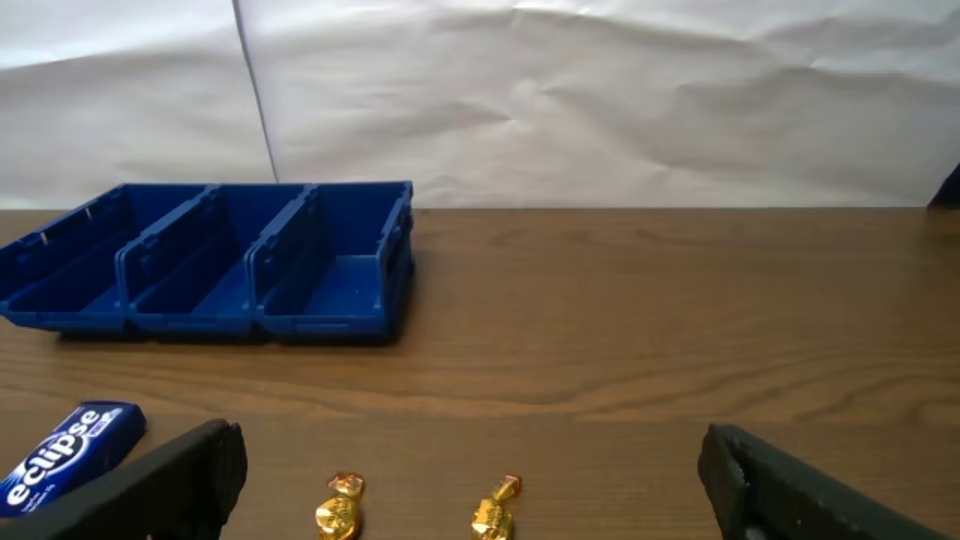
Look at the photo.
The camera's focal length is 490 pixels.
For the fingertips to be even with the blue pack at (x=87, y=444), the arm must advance 116 mm.
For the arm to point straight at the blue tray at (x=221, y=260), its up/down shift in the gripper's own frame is 132 mm down.
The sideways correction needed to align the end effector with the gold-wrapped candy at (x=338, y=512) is 76 mm left.
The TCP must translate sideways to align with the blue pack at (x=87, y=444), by 219 mm left.
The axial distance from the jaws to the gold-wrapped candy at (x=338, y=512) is 95 mm.
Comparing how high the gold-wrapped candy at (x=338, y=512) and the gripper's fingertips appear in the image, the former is lower.
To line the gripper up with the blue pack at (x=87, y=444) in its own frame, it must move 137 mm down.
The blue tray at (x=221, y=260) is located 435 mm from the end effector's fingertips.
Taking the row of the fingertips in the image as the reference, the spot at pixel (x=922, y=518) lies below it.
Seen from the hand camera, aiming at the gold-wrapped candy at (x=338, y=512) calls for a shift down.
